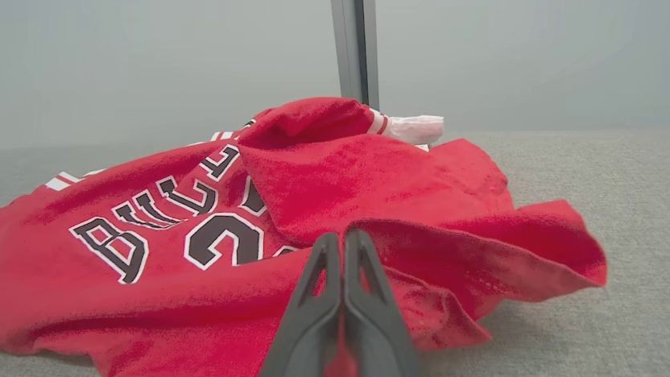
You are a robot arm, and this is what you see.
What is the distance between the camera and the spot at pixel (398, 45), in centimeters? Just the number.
62.5
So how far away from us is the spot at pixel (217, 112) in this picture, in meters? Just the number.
0.744
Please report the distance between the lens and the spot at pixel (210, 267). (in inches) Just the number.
8.3
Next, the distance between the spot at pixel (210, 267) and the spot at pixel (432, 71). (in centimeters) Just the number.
52.8
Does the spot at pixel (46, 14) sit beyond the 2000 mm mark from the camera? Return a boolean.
False
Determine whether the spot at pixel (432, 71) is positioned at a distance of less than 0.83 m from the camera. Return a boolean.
True
